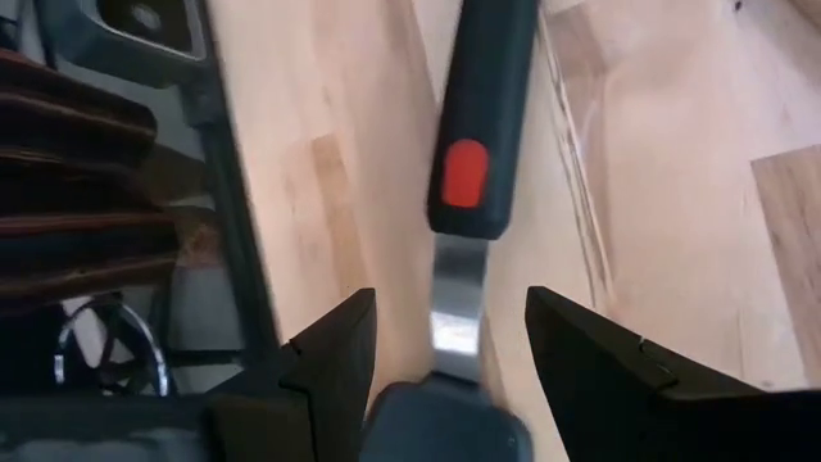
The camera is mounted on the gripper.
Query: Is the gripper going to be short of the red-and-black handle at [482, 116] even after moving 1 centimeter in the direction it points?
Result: yes
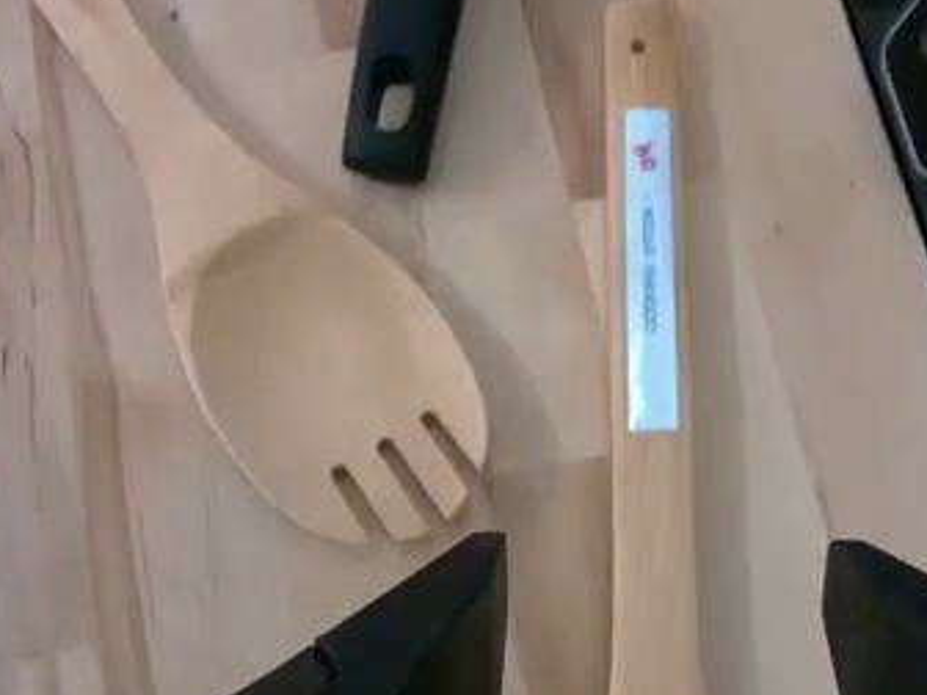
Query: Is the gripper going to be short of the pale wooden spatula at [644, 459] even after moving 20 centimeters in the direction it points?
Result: no
